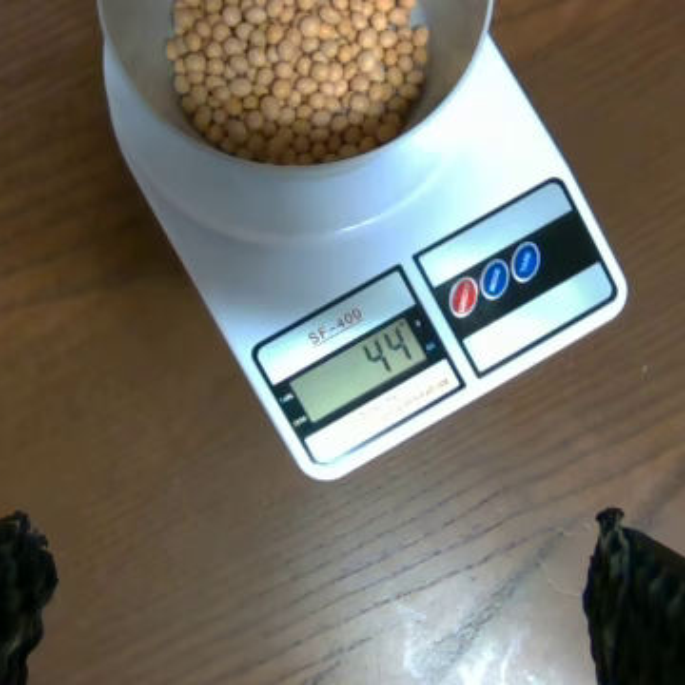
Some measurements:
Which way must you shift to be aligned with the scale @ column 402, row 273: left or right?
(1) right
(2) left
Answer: 1
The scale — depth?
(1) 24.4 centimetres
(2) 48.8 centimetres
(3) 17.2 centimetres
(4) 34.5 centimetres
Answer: 1
